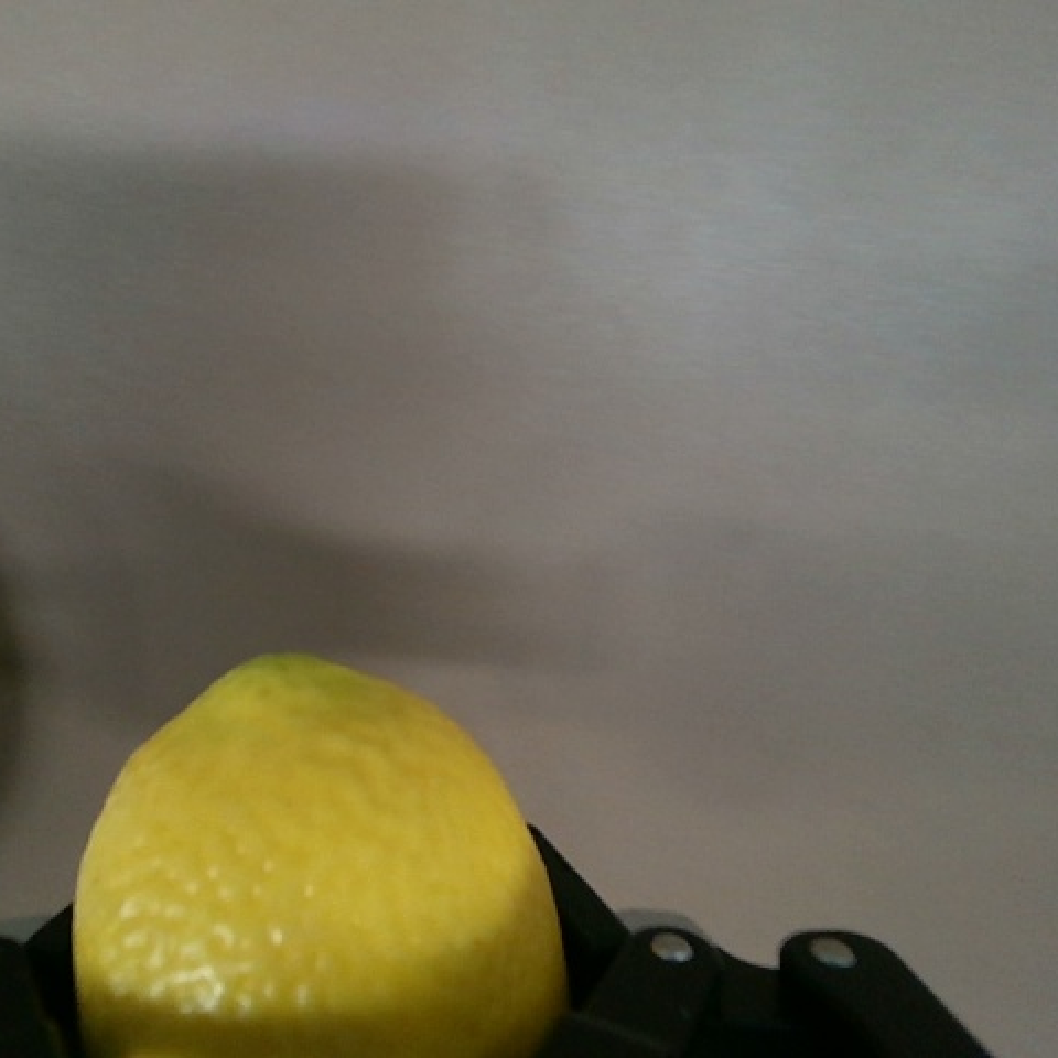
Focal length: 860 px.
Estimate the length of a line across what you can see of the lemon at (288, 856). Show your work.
Real span: about 5.6 cm
Endpoints: (84, 856), (536, 856)
Span in pixels = 536 - 84 = 452 px
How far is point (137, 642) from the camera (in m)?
0.234
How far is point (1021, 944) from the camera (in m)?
0.242
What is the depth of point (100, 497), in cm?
22.3
